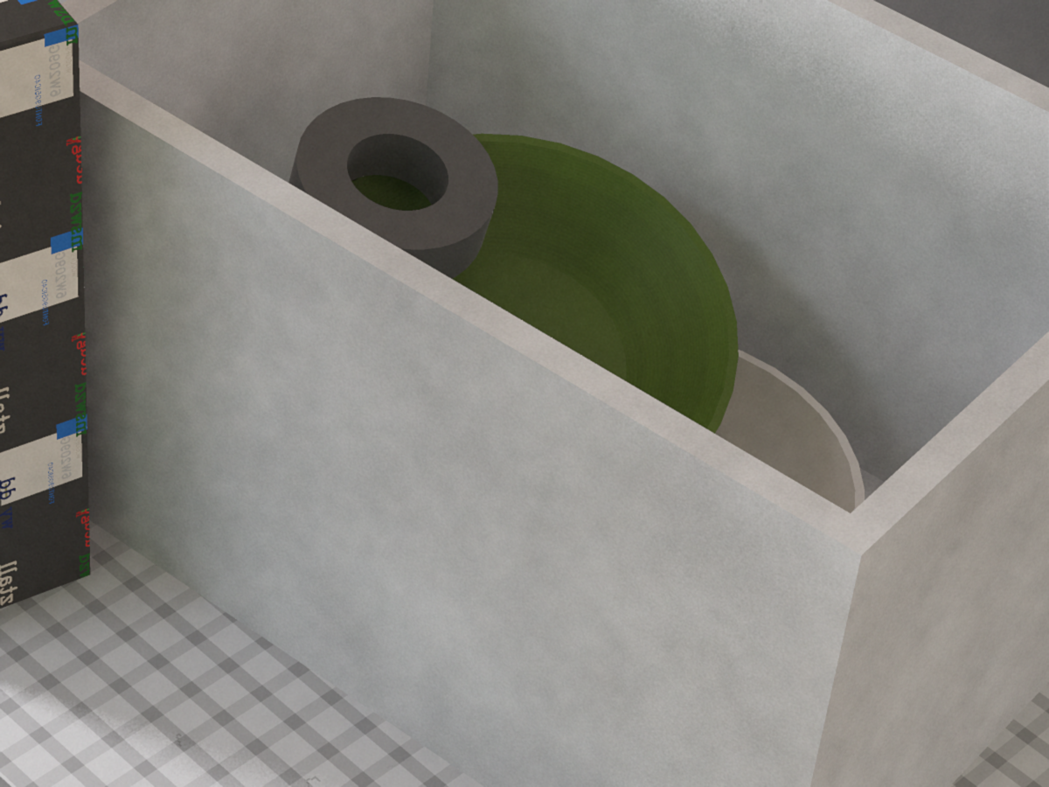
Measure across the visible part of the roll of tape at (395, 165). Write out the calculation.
Real span ≈ 6.4 cm
Opposite edges: (315, 118), (489, 221)
Span in the image = sqrt((489 - 315)^2 + (221 - 118)^2) = 202 px
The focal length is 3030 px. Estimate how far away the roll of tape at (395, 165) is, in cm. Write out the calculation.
Distance = focal length * real span / span in the image = 3030 * 6.4 / 202 = 96.0 cm
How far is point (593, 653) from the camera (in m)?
0.830
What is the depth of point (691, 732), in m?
0.819
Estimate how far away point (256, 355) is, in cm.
86.1
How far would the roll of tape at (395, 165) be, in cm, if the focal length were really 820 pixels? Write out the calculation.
Distance = focal length * real span / span in the image = 820 * 6.4 / 202 = 26.0 cm
